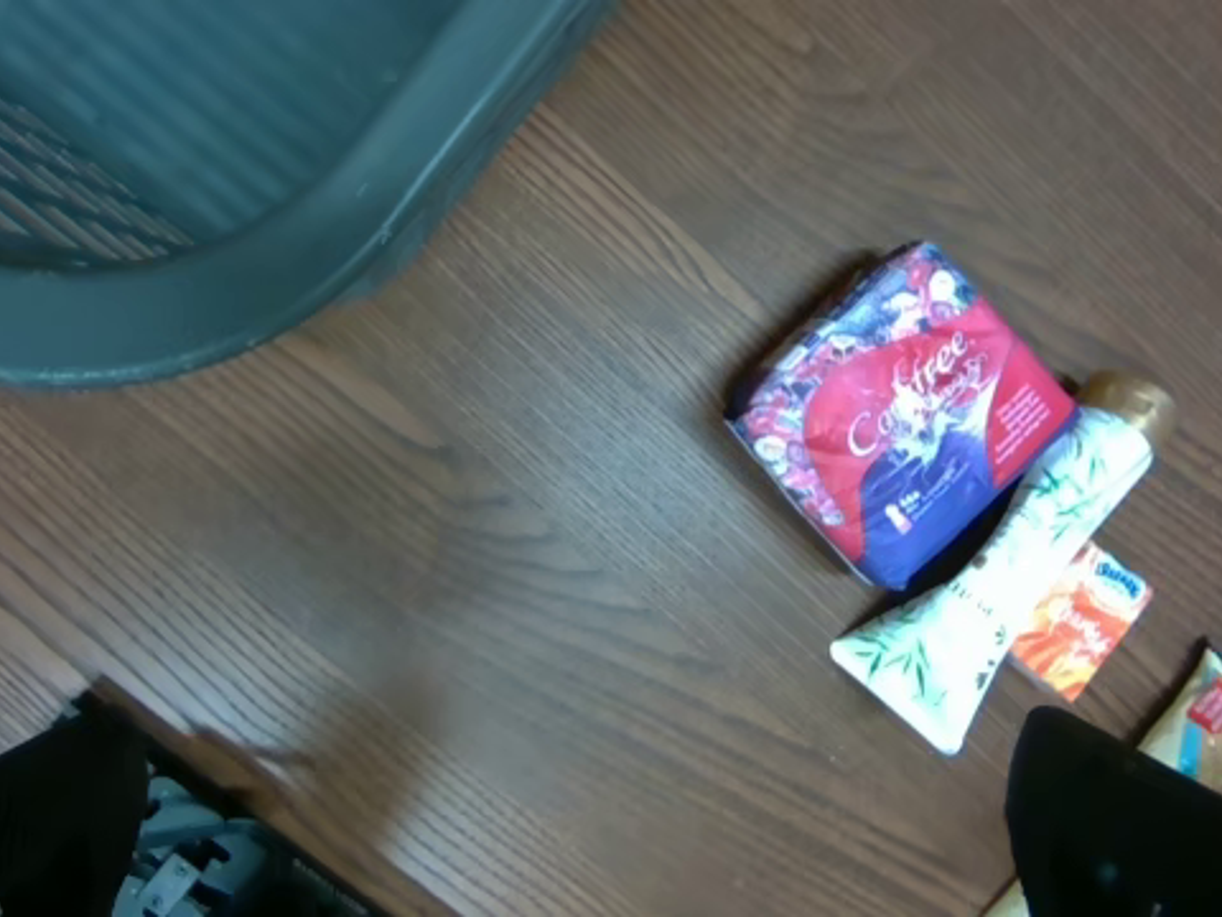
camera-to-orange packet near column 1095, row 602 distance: 426 millimetres.
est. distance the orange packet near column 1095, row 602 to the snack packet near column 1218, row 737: 143 millimetres.
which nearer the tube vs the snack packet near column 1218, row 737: The tube.
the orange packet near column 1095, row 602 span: 73 millimetres.
